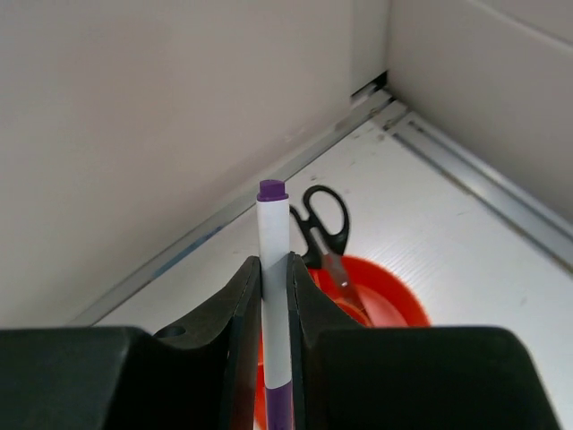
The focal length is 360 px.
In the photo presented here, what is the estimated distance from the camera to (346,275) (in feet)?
0.961

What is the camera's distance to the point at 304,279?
11.4cm

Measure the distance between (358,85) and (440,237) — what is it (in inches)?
9.35

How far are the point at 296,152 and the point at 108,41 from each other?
0.261m

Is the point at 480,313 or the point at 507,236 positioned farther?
the point at 507,236

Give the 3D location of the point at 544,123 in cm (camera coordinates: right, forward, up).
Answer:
(25.4, 34.7, 9.4)

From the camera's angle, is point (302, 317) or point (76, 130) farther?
point (76, 130)

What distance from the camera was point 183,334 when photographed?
2.81 inches

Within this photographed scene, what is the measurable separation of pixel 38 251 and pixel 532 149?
511 mm

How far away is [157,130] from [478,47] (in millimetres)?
328

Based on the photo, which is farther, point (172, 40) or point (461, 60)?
point (461, 60)

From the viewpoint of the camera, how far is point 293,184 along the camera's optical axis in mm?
442

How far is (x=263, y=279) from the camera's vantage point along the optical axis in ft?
0.490

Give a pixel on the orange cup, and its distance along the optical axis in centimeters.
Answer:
(391,288), 28.4 centimeters

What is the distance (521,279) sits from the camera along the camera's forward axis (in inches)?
13.72

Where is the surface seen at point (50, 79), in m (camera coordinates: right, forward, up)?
(-0.163, 0.240, 0.095)

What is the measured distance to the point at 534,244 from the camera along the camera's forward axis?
1.207 ft

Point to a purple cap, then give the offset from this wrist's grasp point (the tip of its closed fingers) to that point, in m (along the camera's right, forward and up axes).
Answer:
[272, 191], offset (-0.001, -0.010, 0.030)

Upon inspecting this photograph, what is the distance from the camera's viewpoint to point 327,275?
0.291 metres
